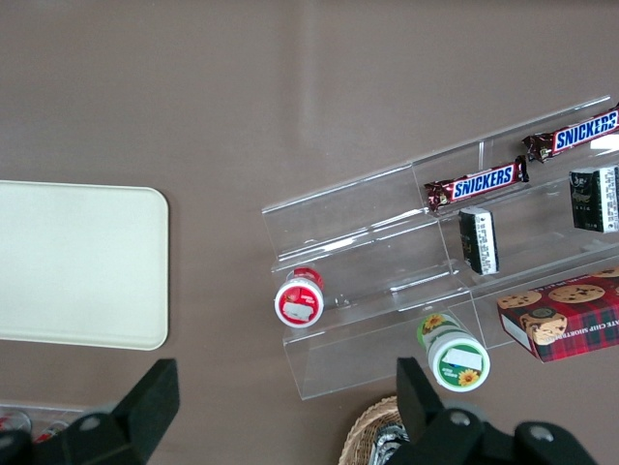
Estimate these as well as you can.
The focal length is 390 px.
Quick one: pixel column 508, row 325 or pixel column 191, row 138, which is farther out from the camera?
I think pixel column 191, row 138.
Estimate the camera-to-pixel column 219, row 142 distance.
57.8 centimetres from the camera.
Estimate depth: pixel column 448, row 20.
The camera is 54.1 centimetres from pixel column 448, row 20.
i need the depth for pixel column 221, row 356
The depth is 61.8 centimetres.
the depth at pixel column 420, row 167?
I'd say 56.1 centimetres.
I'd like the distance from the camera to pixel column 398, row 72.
About 55.2 centimetres.
